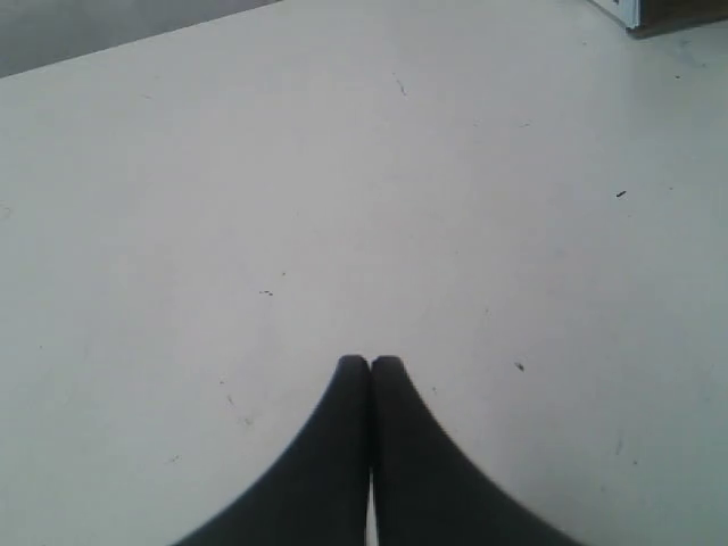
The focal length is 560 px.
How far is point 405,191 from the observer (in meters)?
0.364

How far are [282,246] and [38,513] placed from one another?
0.596 ft

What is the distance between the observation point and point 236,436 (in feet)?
0.854

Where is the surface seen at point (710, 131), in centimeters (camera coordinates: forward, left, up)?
(34.4, -21.2, 7.1)

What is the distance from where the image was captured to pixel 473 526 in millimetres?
62

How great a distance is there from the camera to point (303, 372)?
0.278m

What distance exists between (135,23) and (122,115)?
244mm

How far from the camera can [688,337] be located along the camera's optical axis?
24.8 cm

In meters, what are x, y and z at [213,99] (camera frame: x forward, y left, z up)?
(0.513, 0.136, 0.135)

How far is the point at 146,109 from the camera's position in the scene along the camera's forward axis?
0.527m

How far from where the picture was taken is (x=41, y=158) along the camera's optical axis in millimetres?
499

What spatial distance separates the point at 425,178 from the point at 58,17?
1.855 feet

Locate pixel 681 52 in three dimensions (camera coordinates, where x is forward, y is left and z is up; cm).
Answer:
(40.9, -23.1, 14.1)

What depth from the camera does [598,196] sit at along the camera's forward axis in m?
0.323

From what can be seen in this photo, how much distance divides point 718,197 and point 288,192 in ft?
0.845

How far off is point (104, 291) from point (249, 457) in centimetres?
16.6

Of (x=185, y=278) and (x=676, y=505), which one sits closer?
(x=676, y=505)

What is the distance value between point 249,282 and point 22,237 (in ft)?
0.672

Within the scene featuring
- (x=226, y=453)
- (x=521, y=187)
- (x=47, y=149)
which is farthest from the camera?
(x=47, y=149)

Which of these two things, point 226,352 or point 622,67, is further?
point 622,67

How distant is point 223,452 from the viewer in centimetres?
25.6

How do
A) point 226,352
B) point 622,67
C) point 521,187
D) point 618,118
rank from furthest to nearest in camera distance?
point 622,67
point 618,118
point 521,187
point 226,352

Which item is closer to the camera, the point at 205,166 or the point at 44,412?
the point at 44,412
